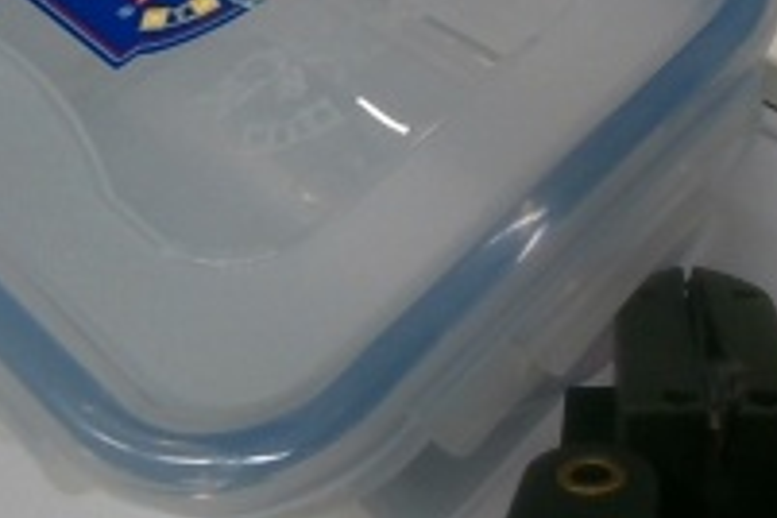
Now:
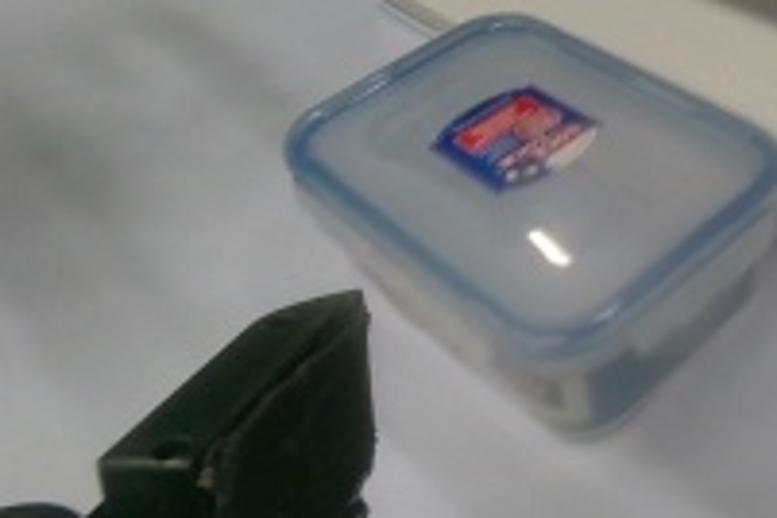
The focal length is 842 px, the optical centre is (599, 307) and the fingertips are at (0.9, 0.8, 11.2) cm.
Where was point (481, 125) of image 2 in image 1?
out of view
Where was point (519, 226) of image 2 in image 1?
[172, 144]
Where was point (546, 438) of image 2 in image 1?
out of view
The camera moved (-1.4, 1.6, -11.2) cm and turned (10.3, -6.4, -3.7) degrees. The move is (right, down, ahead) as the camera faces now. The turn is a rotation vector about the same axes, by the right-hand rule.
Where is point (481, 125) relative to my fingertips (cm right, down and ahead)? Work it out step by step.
Same point in image 1: out of view, so can't triangulate
Depth ~ 22.6 cm
Right of the camera = (x - centre x) * depth / focal length = (481 - 599) * 22.6 / 842 = -3.2 cm
Down from the camera = (y - centre y) * depth / focal length = (125 - 307) * 22.6 / 842 = -4.9 cm
From the fingertips = (right, down, depth) - fingertips = (-3.2, -4.9, 22.6) - (0.9, 0.8, 11.2) = (-4.1, -5.7, 11.4) cm
Between the fingers? no
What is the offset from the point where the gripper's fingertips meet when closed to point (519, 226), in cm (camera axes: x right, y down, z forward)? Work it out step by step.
Same point in image 1: (172, 144)
Lens distortion: small
Corrected for the turn = (172, 144) rotated by (-10.3, 6.4, 3.7) degrees = (297, 279)
Disparity in x = 297 - 519 = -222 px
Pixels from centre = 297 - 599 = -302 px
Depth = (focal length * move right - pixels from centre * move ahead) / disparity = (842 * (-1.4) - (-302) * (-11.2)) / (-222) = (-1178.8 - 3382.4) / (-222) = -4561.2 / (-222) = 20.5 cm
Right of the camera = (x - centre x) * depth / focal length = (519 - 599) * 20.5 / 842 = -1.9 cm
Down from the camera = (y - centre y) * depth / focal length = (226 - 307) * 20.5 / 842 = -2.0 cm
From the fingertips = (right, down, depth) - fingertips = (-1.9, -2.0, 20.5) - (0.9, 0.8, 11.2) = (-2.8, -2.8, 9.3) cm
Between the fingers? no
